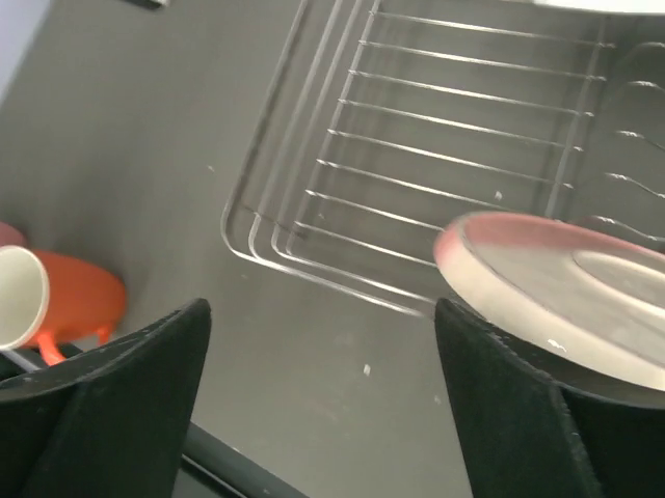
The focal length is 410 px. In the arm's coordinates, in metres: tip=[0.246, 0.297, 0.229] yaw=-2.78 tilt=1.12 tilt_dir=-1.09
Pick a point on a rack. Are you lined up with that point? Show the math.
Rack: pixel (417, 114)
Going straight down, the gripper lands at: (384, 331)
Offset right in the picture ≈ 0.037 m
Offset up in the picture ≈ 0.194 m
Picture right, in the arm's axes = (cos(yaw), sin(yaw)) = (cos(-2.78), sin(-2.78)) = (-0.935, -0.354)
Picture up, in the arm's axes = (-sin(yaw), cos(yaw)) = (0.354, -0.935)
Move = offset right · picture right + offset up · picture up = 0.037 · (-0.935, -0.354) + 0.194 · (0.354, -0.935) = (0.034, -0.194) m
Goal = tip + move = (0.246, 0.297) + (0.034, -0.194) = (0.280, 0.103) m
Length of the move = √(0.034² + (-0.194)²) = 0.197 m
Lined up (within 0.02 m)? 0.197 ≥ 0.02, so no
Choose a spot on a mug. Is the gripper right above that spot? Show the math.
Mug: pixel (58, 298)
Going straight down, the gripper lands at: (384, 331)
Offset right in the picture ≈ -0.252 m
Offset up in the picture ≈ 0.024 m
Picture right, in the arm's axes = (cos(yaw), sin(yaw)) = (cos(-2.78), sin(-2.78)) = (-0.935, -0.354)
Picture up, in the arm's axes = (-sin(yaw), cos(yaw)) = (0.354, -0.935)
Move = offset right · picture right + offset up · picture up = -0.252 · (-0.935, -0.354) + 0.024 · (0.354, -0.935) = (0.244, 0.067) m
Goal = tip + move = (0.246, 0.297) + (0.244, 0.067) = (0.490, 0.364) m
Length of the move = √(0.244² + 0.067²) = 0.253 m
Lined up (within 0.02 m)? 0.253 ≥ 0.02, so no
